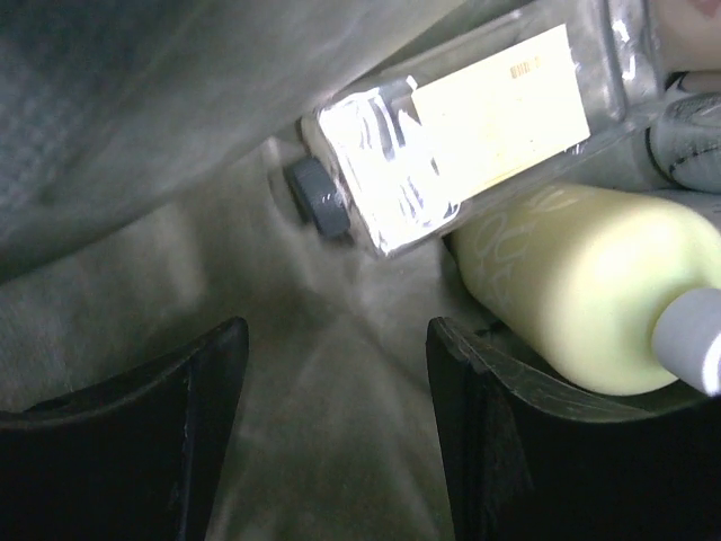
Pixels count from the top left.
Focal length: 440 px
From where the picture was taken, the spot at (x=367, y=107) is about 17.7 cm away.
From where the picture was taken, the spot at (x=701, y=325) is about 12.6 cm away.
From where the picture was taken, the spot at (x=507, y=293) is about 19.3 cm away.
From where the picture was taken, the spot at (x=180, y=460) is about 8.9 cm away.
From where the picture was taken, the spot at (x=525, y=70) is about 17.7 cm away.
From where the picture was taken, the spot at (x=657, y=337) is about 14.0 cm away.
